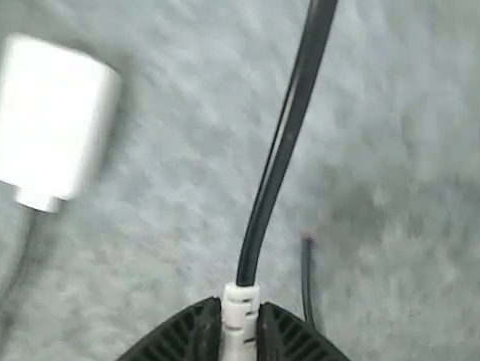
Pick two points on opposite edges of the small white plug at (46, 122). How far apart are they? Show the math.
Actual size: about 5.9 cm
Edges: (23, 203), (68, 49)
Size in pixels = sqrt((68 - 23)^2 + (203 - 49)^2) = 160 px
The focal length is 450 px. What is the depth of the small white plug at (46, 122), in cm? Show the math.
Depth = focal length * actual size / size in pixels = 450 * 5.9 / 160 = 16.6 cm
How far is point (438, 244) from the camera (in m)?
0.19
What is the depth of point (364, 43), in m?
0.17
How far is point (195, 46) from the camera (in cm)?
16.9
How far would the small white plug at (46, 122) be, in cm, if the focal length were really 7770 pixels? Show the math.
Depth = focal length * actual size / size in pixels = 7770 * 5.9 / 160 = 286.5 cm
